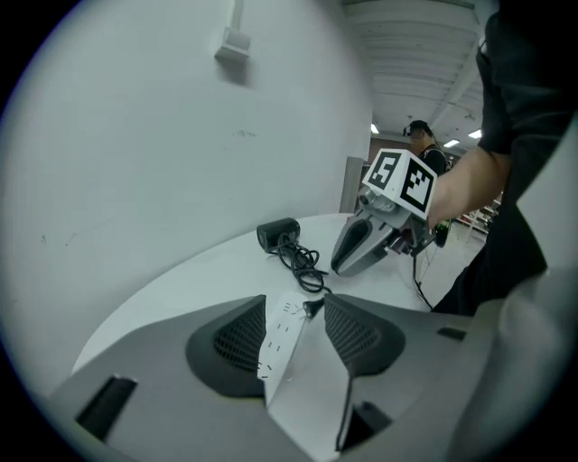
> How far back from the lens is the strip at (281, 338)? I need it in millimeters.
169
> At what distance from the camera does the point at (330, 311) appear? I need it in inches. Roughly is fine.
4
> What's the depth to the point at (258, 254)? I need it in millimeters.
368
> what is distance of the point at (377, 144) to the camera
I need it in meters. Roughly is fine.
4.28
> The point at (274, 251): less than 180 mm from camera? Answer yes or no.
No.
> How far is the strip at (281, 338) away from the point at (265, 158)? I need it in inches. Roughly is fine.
19
